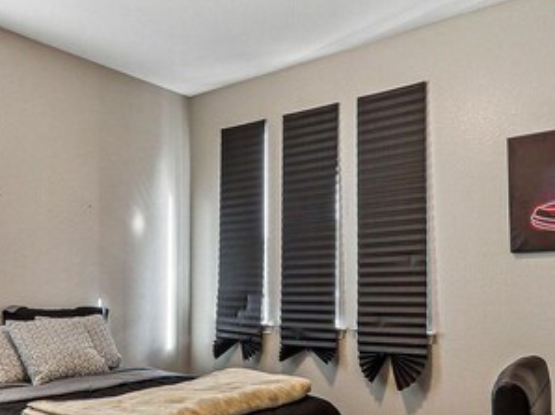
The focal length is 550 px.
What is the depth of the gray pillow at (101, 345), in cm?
344.5
